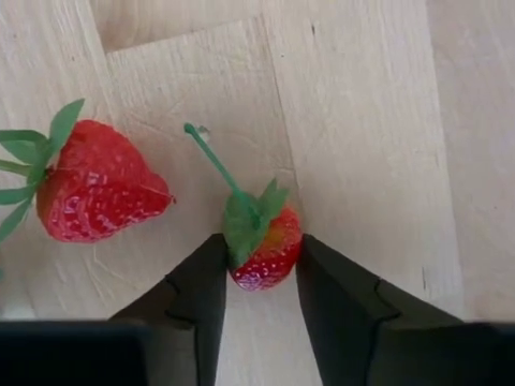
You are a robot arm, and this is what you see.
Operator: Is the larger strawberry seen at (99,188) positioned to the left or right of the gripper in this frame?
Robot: left
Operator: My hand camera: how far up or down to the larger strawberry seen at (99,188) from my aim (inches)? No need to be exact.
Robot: 1 inch up
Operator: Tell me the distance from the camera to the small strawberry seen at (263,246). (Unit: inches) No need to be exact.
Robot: 4 inches
